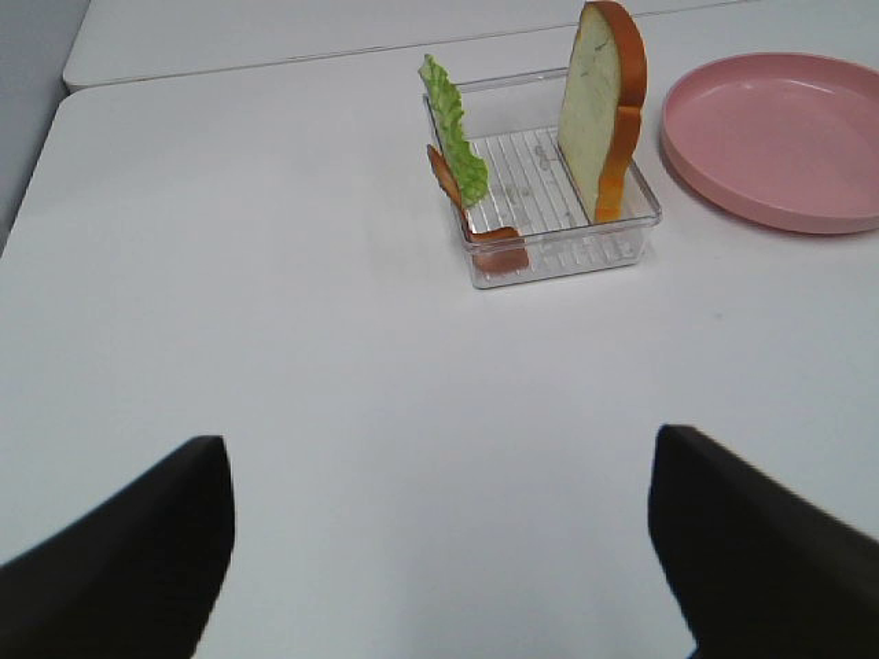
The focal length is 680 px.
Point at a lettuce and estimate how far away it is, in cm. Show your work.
Position in the image: (469, 168)
Endpoints: (426, 55), (479, 198)
Size in the image = √((479 - 426)² + (198 - 55)²) = 153 px
Actual size ≈ 11.2 cm
Depth = focal length · actual size / size in the image = 680 · 11.2 / 153 = 49.8 cm
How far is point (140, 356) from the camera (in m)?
0.45
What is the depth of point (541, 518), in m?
0.37
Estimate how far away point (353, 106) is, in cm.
62.9
